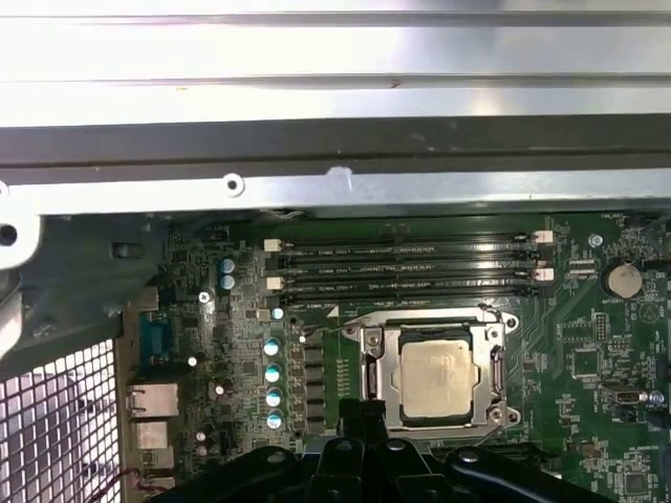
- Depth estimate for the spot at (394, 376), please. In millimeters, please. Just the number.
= 234
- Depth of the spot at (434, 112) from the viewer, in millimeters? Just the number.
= 263
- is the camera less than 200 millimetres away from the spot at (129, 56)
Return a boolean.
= false
